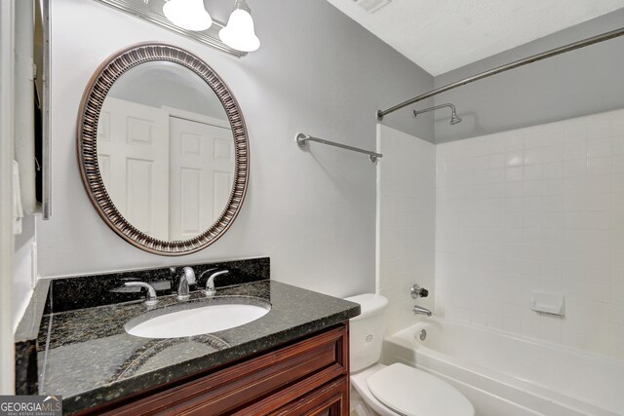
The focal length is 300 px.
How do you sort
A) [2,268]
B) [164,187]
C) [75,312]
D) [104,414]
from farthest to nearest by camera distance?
[164,187]
[75,312]
[104,414]
[2,268]

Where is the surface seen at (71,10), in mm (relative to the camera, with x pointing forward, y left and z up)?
(931, 754, 621)

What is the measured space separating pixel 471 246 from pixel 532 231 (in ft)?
1.39

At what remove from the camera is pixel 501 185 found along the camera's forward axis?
7.32ft

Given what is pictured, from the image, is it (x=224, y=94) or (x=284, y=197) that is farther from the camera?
(x=284, y=197)

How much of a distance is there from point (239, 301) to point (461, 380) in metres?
1.32

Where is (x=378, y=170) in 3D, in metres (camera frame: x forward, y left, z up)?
(2.03, -0.46, 0.26)

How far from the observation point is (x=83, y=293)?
2.98 feet

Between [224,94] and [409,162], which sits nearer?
[224,94]

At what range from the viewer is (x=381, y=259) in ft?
6.63

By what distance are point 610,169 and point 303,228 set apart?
1.90 meters

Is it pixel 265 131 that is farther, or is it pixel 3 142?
pixel 265 131

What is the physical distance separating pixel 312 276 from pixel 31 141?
4.19 feet

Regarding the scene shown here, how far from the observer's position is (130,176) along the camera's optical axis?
40.1 inches

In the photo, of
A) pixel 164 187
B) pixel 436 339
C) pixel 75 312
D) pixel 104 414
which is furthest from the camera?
pixel 436 339

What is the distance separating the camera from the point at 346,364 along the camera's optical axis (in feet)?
3.14

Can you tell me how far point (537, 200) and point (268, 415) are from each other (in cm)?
221

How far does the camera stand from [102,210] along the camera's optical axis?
963mm

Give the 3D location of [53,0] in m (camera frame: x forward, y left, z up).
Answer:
(0.90, 0.79, 0.63)

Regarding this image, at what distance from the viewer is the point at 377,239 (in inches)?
79.3

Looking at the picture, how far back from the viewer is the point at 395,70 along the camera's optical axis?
2182 mm

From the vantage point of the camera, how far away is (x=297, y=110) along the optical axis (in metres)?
1.54

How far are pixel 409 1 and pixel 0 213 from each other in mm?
2003
